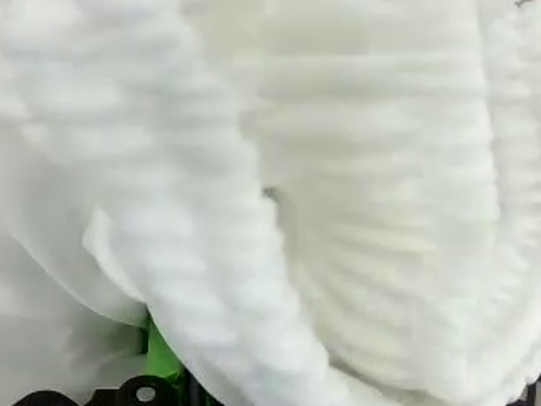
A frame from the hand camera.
Could you check if the spot at pixel (154, 224) is closer to the camera than 5 centimetres? Format: JSON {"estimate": false}
The spot at pixel (21, 357) — depth (centimeters)? Format: JSON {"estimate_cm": 10.9}
Please tell me the depth of the spot at pixel (236, 307) as seen from the camera. [centimeters] Format: JSON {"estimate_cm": 7.4}
